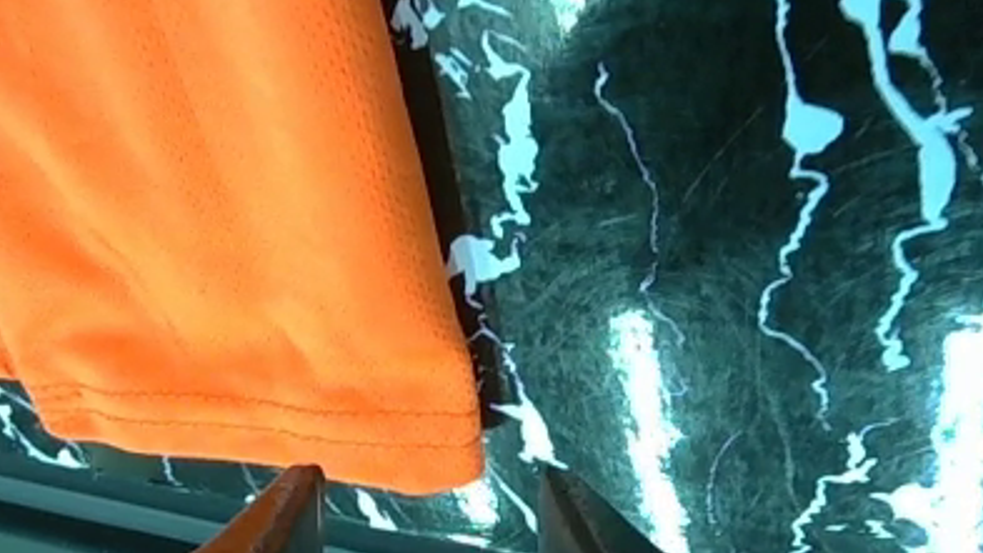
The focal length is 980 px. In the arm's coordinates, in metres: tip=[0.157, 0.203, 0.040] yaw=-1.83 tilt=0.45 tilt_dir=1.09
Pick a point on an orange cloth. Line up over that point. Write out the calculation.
Orange cloth: pixel (16, 88)
Going straight down, the gripper lands at: (511, 354)
Error right in the picture ~ -0.087 m
Error up in the picture ~ 0.037 m
Picture right, in the arm's axes = (cos(yaw), sin(yaw)) = (cos(-1.83), sin(-1.83)) = (-0.256, -0.967)
Picture up, in the arm's axes = (-sin(yaw), cos(yaw)) = (0.967, -0.256)
Move = error right * picture right + error up * picture up = -0.087 * (-0.256, -0.967) + 0.037 * (0.967, -0.256) = (0.058, 0.075) m
New position = tip + move = (0.157, 0.203) + (0.058, 0.075) = (0.215, 0.278) m
Distance to move = sqrt(0.058**2 + 0.075**2) = 0.095 m
Lined up already (within 0.02 m)? 0.095 >= 0.02, so no
